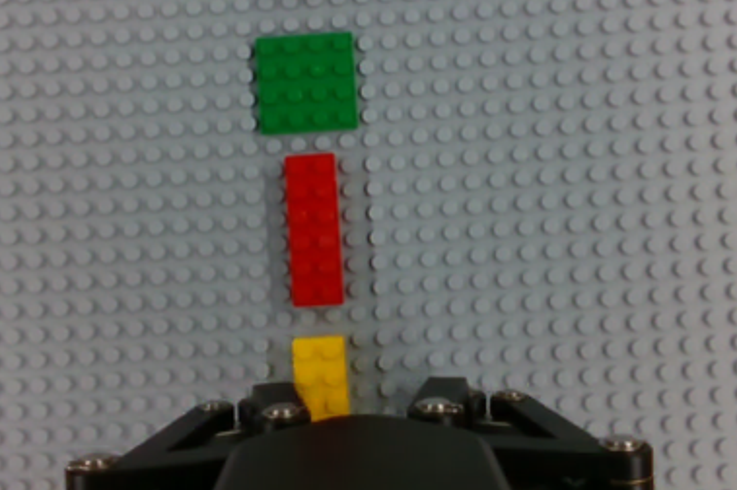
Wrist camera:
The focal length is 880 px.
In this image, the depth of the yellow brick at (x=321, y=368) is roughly 272 millimetres.
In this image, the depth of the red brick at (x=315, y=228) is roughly 274 millimetres.
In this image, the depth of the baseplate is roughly 284 millimetres.
